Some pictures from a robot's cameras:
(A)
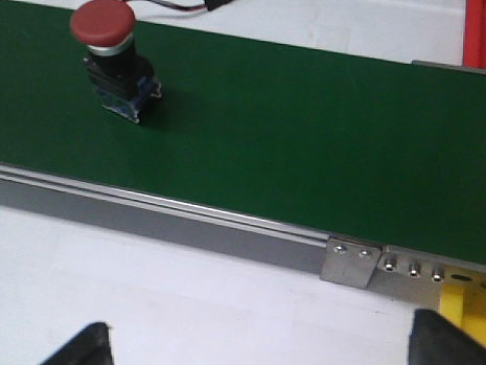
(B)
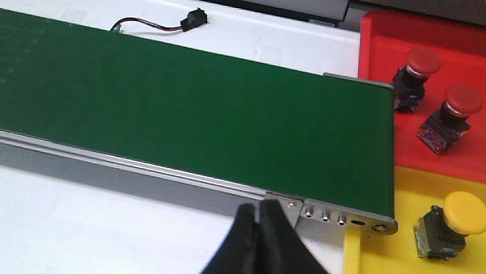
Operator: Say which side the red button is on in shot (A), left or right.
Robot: Left.
